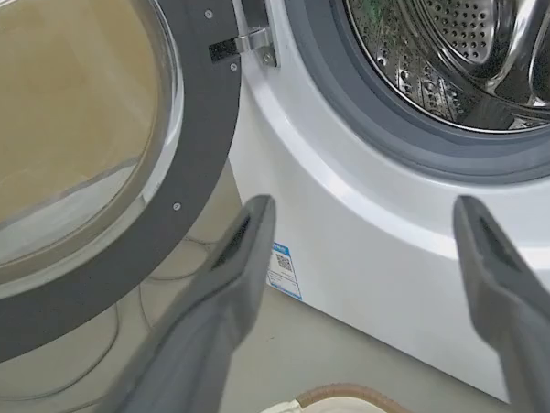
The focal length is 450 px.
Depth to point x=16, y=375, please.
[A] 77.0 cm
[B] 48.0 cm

A

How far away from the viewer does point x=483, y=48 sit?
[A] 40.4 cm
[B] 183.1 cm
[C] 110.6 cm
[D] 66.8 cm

D

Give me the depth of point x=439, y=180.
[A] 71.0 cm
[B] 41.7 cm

B

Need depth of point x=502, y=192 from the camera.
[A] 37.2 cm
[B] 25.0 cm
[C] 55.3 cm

A

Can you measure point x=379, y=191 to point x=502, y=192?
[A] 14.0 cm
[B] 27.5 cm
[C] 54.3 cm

A

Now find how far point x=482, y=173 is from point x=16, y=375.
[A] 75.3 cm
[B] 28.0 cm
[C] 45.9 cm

A

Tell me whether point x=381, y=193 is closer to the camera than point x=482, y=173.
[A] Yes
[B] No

B

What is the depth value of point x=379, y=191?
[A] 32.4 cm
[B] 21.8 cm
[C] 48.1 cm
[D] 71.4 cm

C

